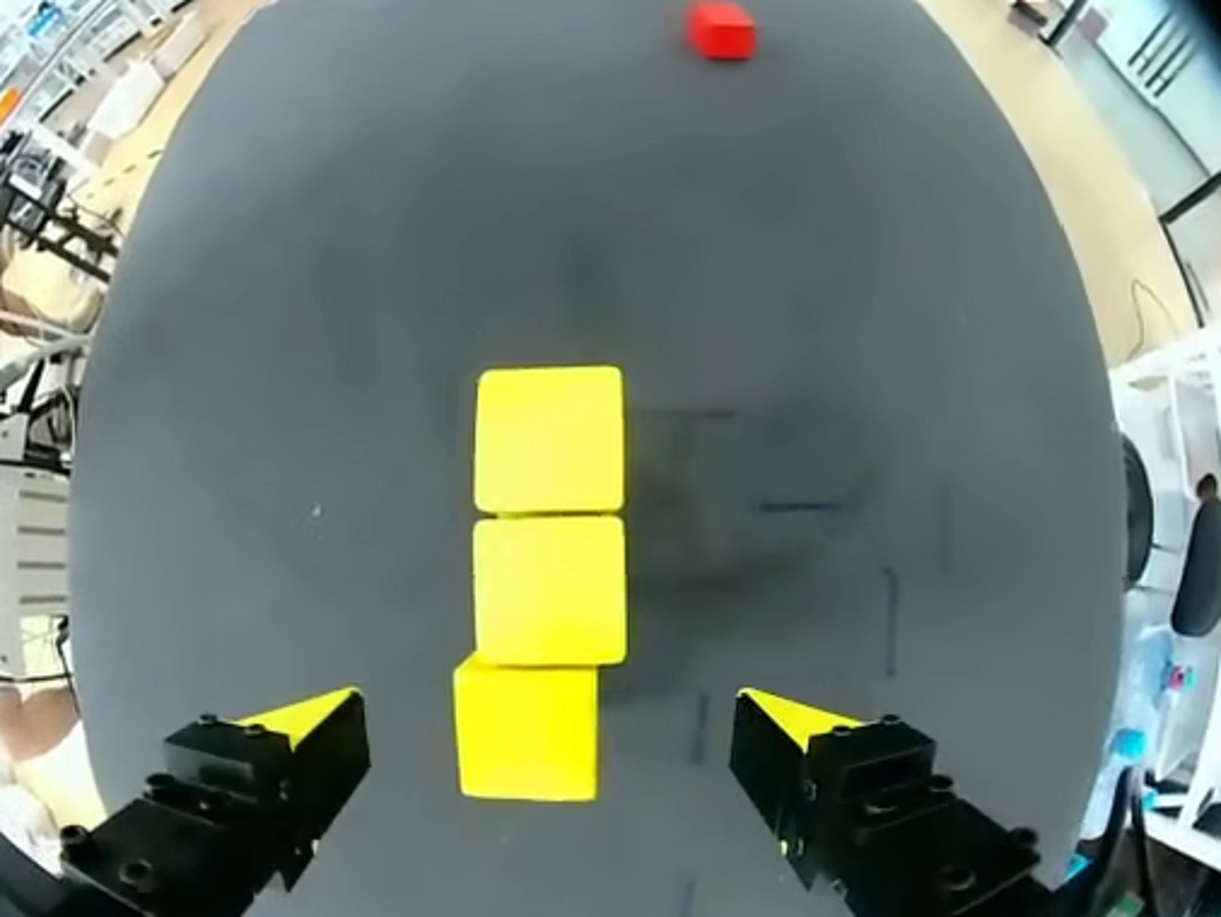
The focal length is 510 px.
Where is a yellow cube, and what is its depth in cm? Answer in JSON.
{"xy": [548, 421], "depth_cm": 10.3}
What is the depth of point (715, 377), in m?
0.189
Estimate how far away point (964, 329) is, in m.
0.179
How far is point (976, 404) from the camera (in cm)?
17.8
